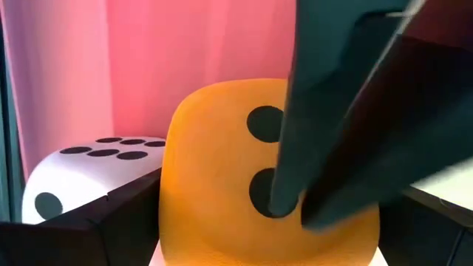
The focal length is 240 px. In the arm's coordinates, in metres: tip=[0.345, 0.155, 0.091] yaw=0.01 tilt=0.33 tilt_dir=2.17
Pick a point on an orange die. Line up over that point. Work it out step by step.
Orange die: at (221, 184)
Going straight down, the gripper lands at: (260, 176)
Error right in the image ≈ -0.010 m
Error up in the image ≈ 0.005 m (as if seen from straight overhead; perspective puts the point's pixel below the landing spot)
Image right, in the arm's axes = (cos(yaw), sin(yaw)) = (cos(0.01), sin(0.01)) = (1.000, 0.010)
Image up, in the arm's axes = (-sin(yaw), cos(yaw)) = (-0.010, 1.000)
Move = error right × image right + error up × image up = -0.010 × (1.000, 0.010) + 0.005 × (-0.010, 1.000) = (-0.010, 0.005) m
New position = tip + move = (0.345, 0.155) + (-0.010, 0.005) = (0.335, 0.160) m
Length of the move = √((-0.010)² + 0.005²) = 0.011 m
Lined up before moving (within 0.02 m)? 0.011 < 0.02, so yes
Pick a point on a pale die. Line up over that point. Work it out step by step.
Pale die: at (97, 166)
Going straight down, the gripper lands at: (260, 176)
Error right in the image ≈ -0.089 m
Error up in the image ≈ 0.001 m
Image right, in the arm's axes = (cos(yaw), sin(yaw)) = (cos(0.01), sin(0.01)) = (1.000, 0.010)
Image up, in the arm's axes = (-sin(yaw), cos(yaw)) = (-0.010, 1.000)
Move = error right × image right + error up × image up = -0.089 × (1.000, 0.010) + 0.001 × (-0.010, 1.000) = (-0.089, 0.000) m
New position = tip + move = (0.345, 0.155) + (-0.089, 0.000) = (0.256, 0.155) m
Length of the move = √((-0.089)² + 0.000²) = 0.089 m
Lined up before moving (within 0.02 m)? 0.089 ≥ 0.02, so no
